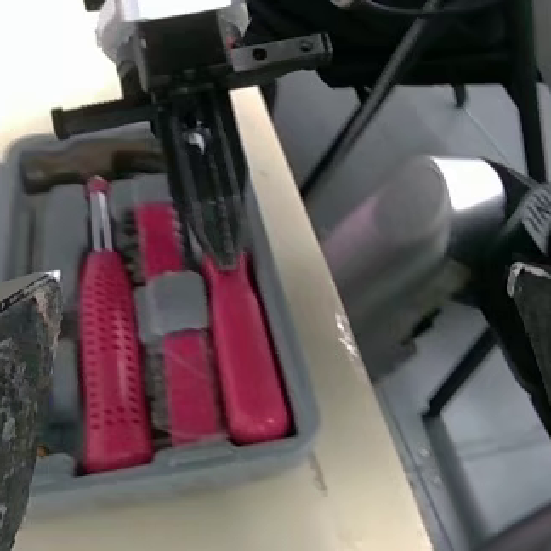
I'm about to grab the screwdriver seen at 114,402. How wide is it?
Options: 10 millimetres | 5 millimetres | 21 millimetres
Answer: 21 millimetres
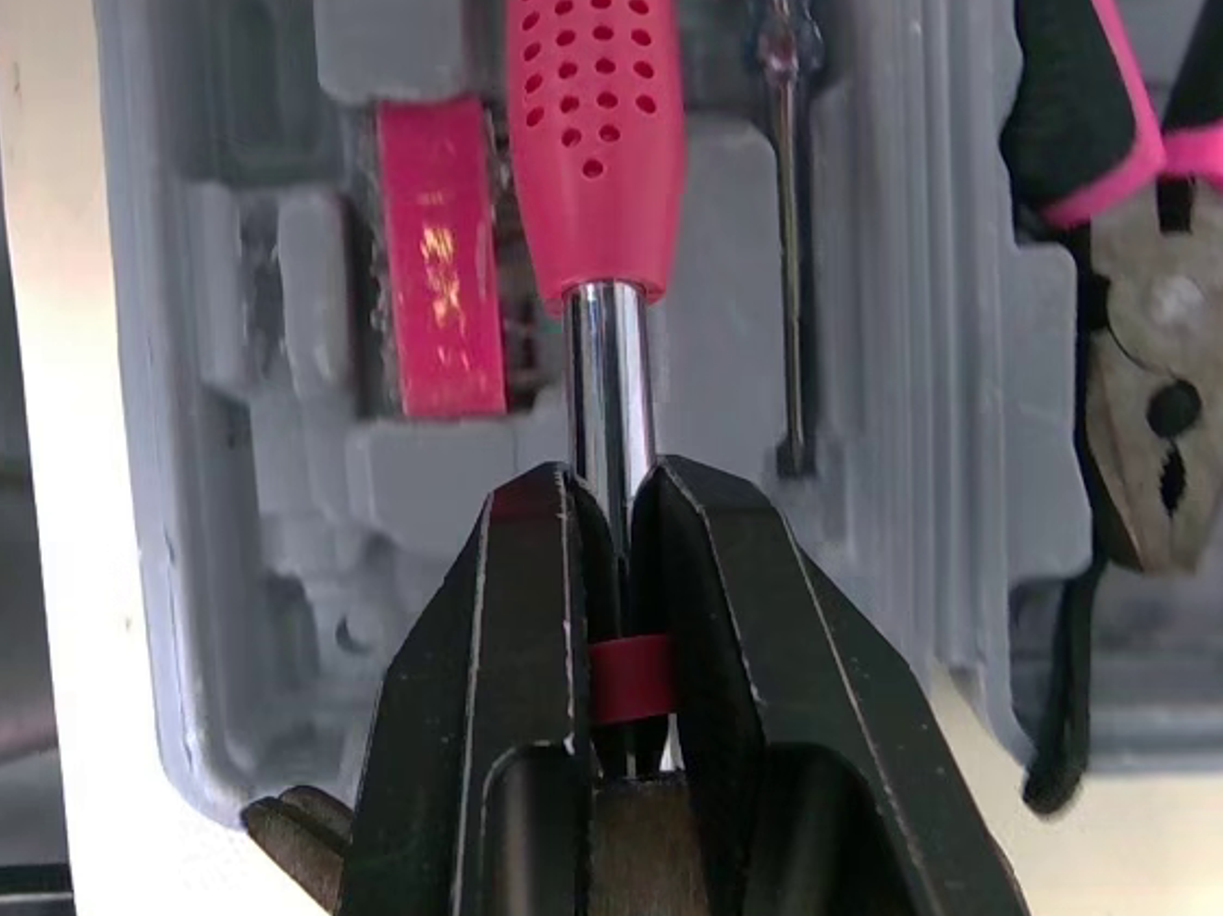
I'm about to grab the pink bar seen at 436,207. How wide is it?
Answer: 15 millimetres
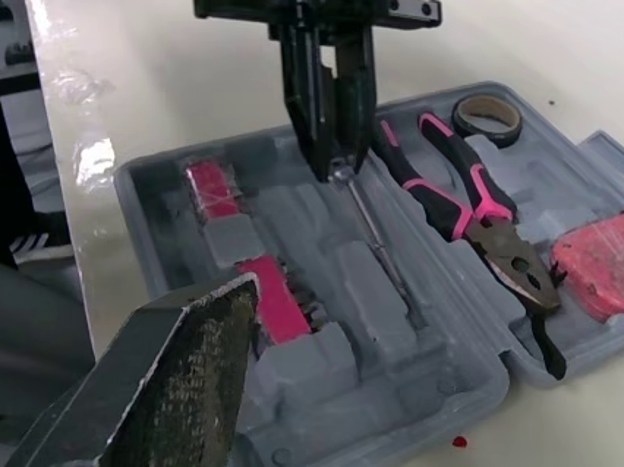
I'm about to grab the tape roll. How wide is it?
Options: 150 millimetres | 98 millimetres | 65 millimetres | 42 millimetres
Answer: 42 millimetres
